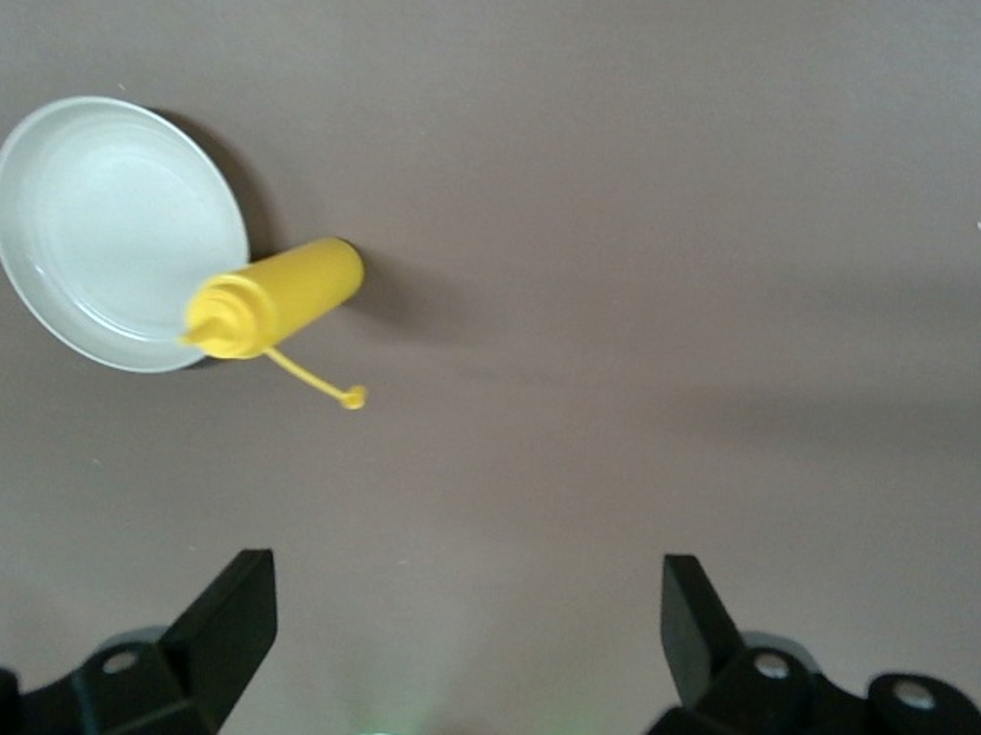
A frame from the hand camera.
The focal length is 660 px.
Input: If I want the fingers aimed exactly at the yellow squeeze bottle, how do I shift them without going forward? A rough figure will do. Answer in a sentence.
Output: Translate 0.12 m left and 0.05 m up.
Input: What distance along the pointing axis separates the jaws from the yellow squeeze bottle? A rough figure will do. Tell me briefly.
Output: 0.17 m forward.
